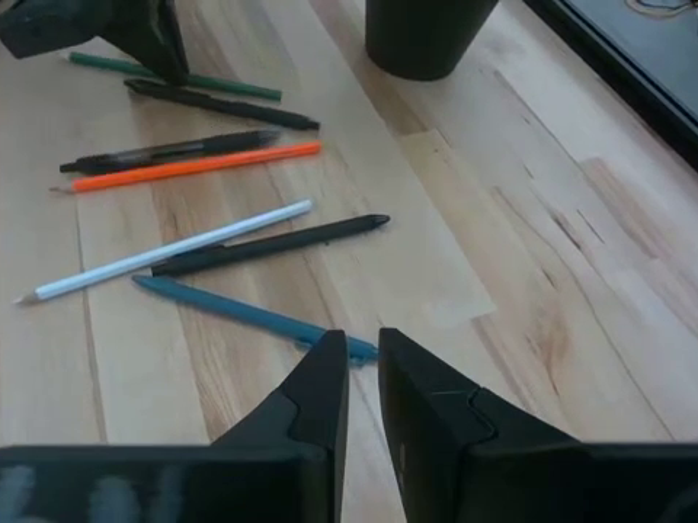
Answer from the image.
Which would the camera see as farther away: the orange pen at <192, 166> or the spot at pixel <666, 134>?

The spot at pixel <666, 134>

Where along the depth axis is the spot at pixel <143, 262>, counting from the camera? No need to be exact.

26 cm

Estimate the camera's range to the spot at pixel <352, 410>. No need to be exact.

24 cm

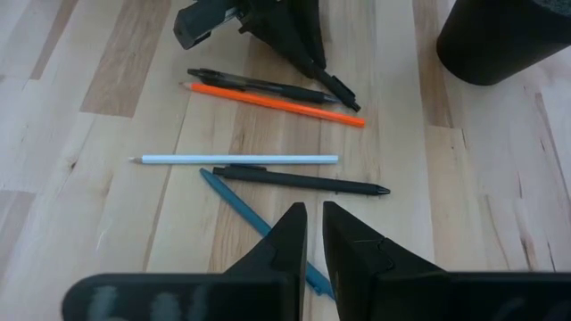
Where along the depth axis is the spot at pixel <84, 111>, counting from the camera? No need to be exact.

25 cm

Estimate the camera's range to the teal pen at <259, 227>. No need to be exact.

22 cm

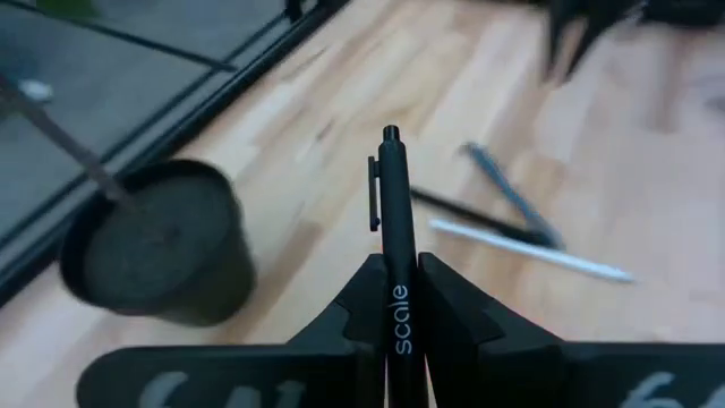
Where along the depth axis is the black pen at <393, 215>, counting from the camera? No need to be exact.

11 cm

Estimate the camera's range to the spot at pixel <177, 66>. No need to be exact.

217 cm

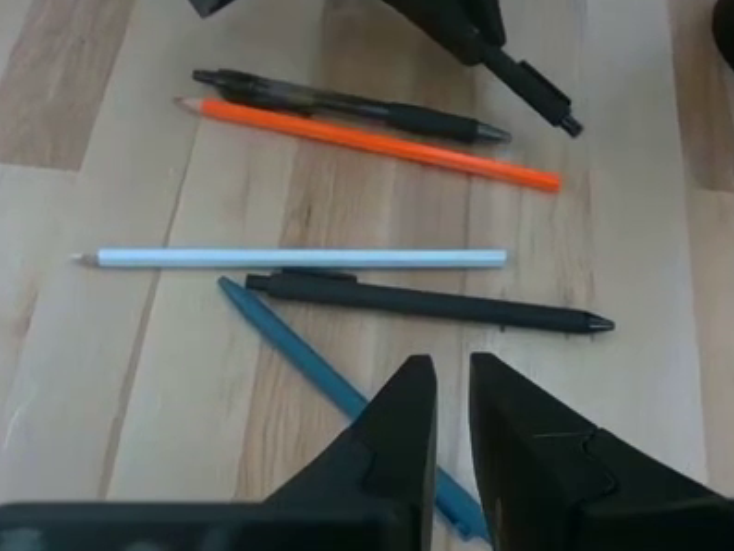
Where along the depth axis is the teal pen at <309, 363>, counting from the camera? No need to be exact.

23 cm

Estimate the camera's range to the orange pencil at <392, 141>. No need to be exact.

26 cm

